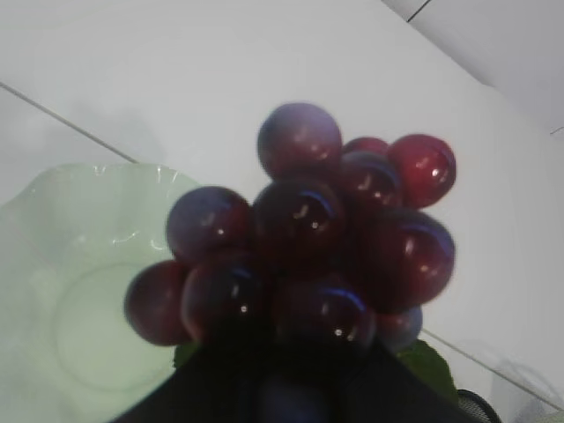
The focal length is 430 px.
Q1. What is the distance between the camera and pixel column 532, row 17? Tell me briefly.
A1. Approximately 73.9 centimeters.

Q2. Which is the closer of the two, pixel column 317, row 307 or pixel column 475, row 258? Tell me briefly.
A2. Looks like pixel column 317, row 307.

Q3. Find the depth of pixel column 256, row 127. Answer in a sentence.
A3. The camera is 50.2 centimeters from pixel column 256, row 127.

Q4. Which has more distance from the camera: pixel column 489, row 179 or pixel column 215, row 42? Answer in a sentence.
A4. My answer is pixel column 489, row 179.

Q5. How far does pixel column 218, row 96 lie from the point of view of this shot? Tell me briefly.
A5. Estimated at 49.1 centimeters.

